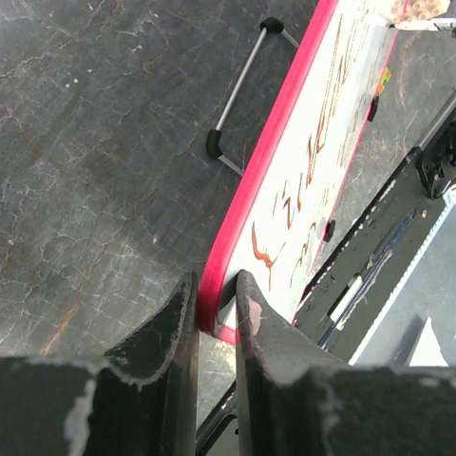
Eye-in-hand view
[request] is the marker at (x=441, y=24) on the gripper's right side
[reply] yes
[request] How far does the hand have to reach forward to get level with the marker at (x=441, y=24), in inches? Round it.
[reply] The marker at (x=441, y=24) is 11 inches ahead.
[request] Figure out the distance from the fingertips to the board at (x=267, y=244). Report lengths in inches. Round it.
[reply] About 1 inch.
